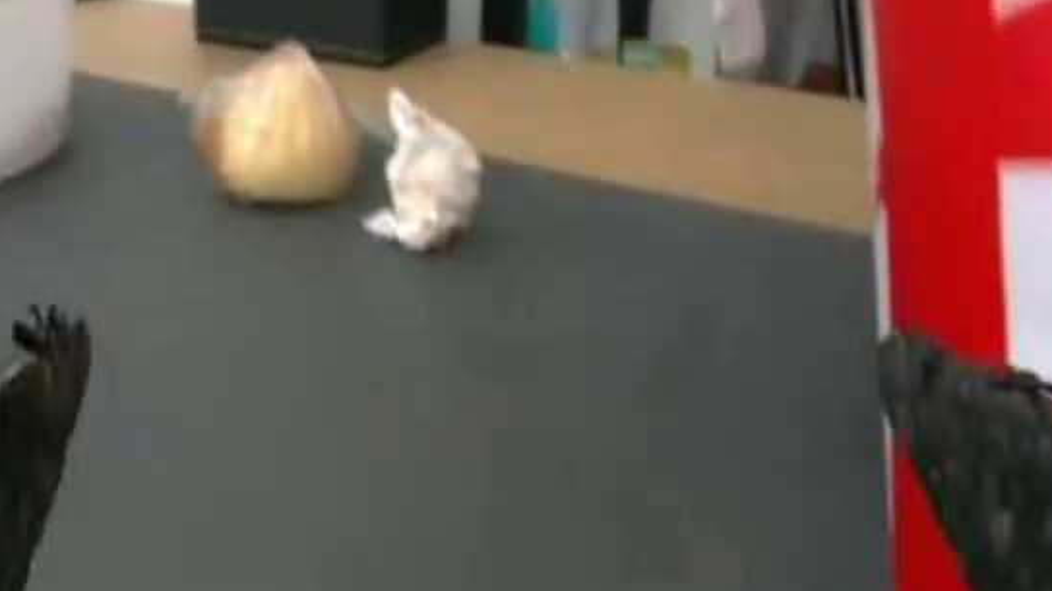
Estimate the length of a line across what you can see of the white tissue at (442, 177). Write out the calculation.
True size ≈ 5.0 cm
Endpoints: (385, 166), (478, 184)
Size in pixels = √((478 − 385)² + (184 − 166)²) = 95 px
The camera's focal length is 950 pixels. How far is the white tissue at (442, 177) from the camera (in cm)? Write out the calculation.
Depth = focal length × true size ÷ size in pixels = 950 × 5.0 ÷ 95 = 50.0 cm
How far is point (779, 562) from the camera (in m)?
0.30
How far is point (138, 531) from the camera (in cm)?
32.8
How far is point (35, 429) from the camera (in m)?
0.11
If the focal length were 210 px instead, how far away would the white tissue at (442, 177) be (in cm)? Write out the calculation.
Depth = focal length × true size ÷ size in pixels = 210 × 5.0 ÷ 95 = 11.1 cm
